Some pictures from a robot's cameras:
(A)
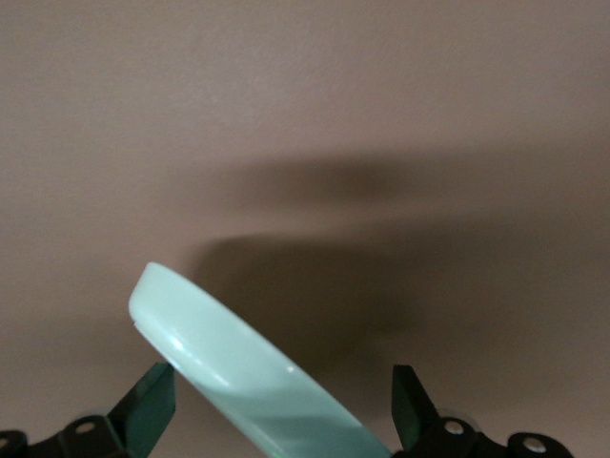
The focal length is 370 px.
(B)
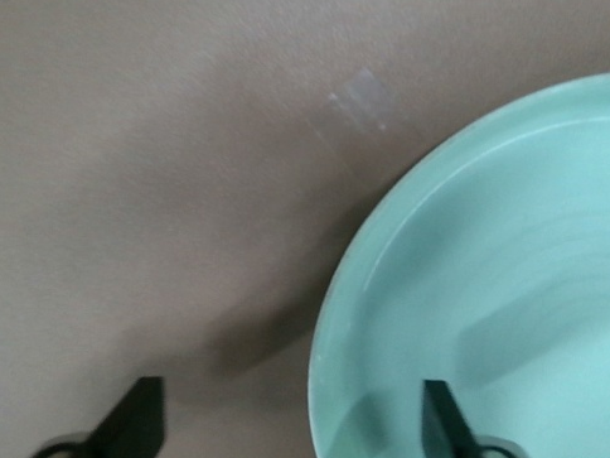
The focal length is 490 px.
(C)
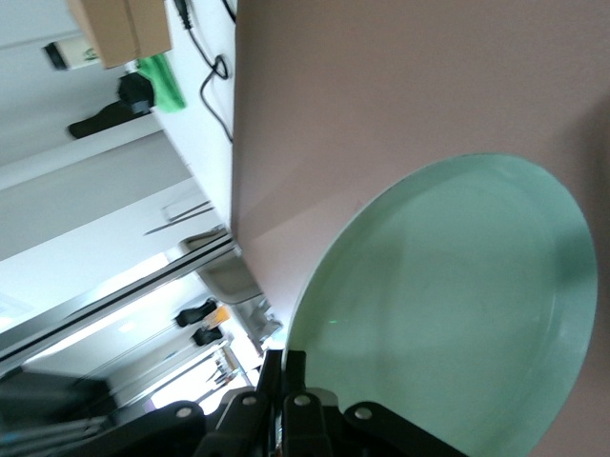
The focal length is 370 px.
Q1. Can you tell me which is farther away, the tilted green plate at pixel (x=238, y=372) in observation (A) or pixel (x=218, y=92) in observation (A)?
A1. pixel (x=218, y=92) in observation (A)

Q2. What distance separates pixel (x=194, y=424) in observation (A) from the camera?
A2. approx. 268 mm

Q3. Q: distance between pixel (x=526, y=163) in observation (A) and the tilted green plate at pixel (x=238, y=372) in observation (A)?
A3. approx. 202 mm

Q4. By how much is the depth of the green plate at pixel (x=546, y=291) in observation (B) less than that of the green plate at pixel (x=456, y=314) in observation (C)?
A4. 40 mm

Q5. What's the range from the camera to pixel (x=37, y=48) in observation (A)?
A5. approx. 191 mm

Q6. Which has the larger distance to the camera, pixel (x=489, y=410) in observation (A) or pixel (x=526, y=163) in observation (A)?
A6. pixel (x=489, y=410) in observation (A)

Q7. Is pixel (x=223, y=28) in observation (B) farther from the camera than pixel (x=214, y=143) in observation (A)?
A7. no

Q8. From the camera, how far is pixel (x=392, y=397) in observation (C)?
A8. approx. 183 mm

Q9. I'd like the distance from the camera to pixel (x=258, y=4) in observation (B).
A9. approx. 129 mm

